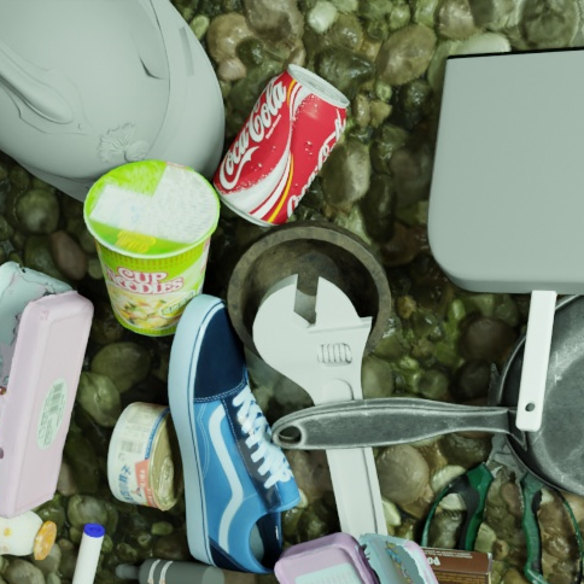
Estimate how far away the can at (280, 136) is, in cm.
80.9
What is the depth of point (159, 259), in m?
0.79
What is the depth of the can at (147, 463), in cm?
91.7
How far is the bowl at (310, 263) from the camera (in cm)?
83.9
